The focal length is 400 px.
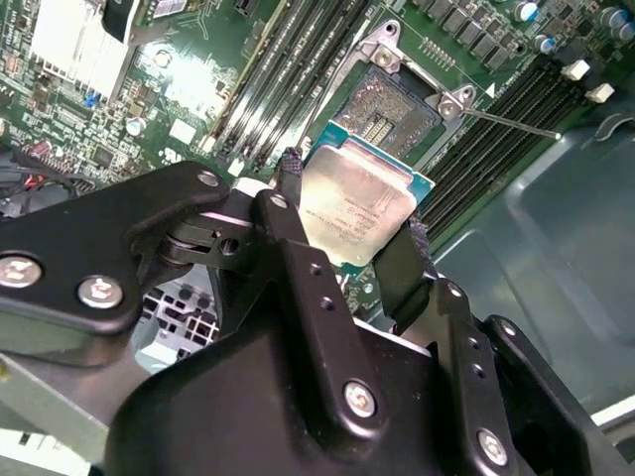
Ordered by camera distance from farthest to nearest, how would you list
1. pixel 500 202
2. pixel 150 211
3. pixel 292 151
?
pixel 500 202 > pixel 292 151 > pixel 150 211

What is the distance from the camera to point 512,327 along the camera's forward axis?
0.113 metres

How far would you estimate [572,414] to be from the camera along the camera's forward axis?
88 millimetres

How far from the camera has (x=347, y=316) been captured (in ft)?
0.257

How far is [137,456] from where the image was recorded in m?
0.048

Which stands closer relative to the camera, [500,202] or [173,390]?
[173,390]

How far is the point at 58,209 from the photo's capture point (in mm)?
71

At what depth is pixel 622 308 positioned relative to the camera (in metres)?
0.155

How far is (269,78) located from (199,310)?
0.196 m

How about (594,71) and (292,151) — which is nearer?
(292,151)

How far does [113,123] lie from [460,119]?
0.207 m

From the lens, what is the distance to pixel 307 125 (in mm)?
232

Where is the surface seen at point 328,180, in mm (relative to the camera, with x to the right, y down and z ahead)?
(5, -19, 139)

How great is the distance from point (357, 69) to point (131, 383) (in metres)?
0.197

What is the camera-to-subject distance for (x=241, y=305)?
99 mm

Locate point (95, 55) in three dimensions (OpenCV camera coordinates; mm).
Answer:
(-117, -97, 208)

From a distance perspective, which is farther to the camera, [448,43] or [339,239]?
[448,43]

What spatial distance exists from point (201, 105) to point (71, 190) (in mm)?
110

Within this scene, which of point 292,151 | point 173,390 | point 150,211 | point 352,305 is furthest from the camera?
point 352,305

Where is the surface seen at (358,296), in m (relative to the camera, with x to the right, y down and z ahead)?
(0.033, 0.047, 0.308)

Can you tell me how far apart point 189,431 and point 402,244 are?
0.109m

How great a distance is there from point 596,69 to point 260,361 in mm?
232

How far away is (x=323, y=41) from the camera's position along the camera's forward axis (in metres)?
0.206
